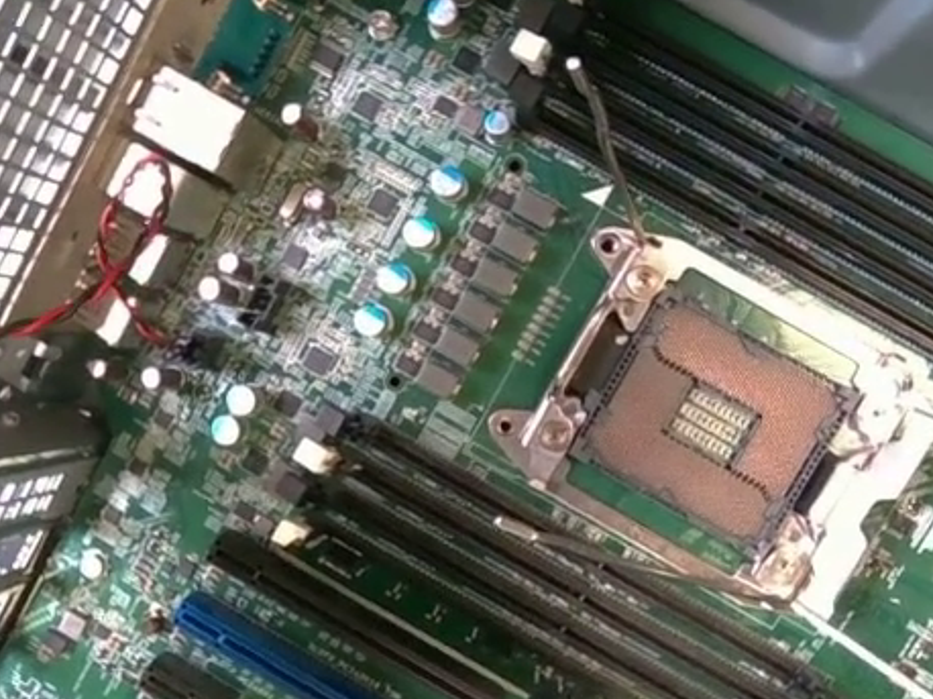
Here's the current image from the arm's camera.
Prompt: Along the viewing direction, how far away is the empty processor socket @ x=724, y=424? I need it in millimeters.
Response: Close to 216 millimeters.

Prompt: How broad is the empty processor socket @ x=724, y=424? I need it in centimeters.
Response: Maybe 5.8 centimeters.

